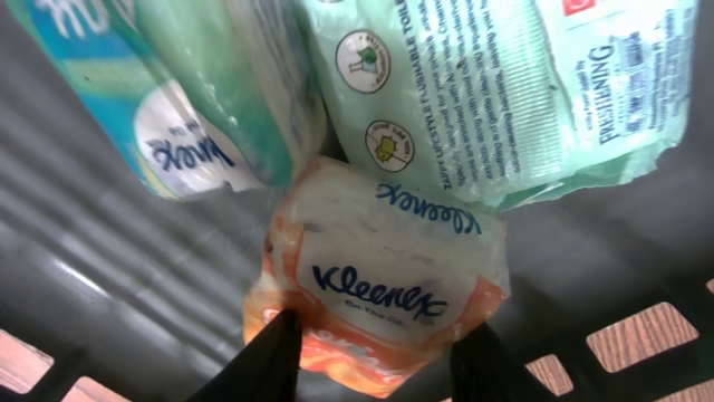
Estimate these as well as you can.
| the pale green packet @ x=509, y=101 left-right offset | 0.031 meters right |
